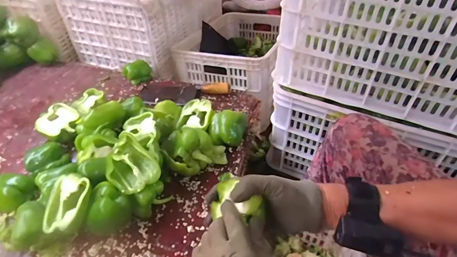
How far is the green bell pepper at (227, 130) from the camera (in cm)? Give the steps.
Edges: (208, 128), (247, 128)
Actual span: about 9.7 cm
Span in the image = 247 - 208 = 39 px
Focal length: about 290 px
Depth = focal length * actual span / span in the image = 290 * 9.7 / 39 = 72.1 cm
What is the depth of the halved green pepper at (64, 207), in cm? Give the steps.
Edges: (76, 173), (59, 233)
Actual span: about 11.2 cm
Span in the image = sqrt((76 - 59)^2 + (233 - 173)^2) = 62 px
Depth = focal length * actual span / span in the image = 290 * 11.2 / 62 = 52.4 cm
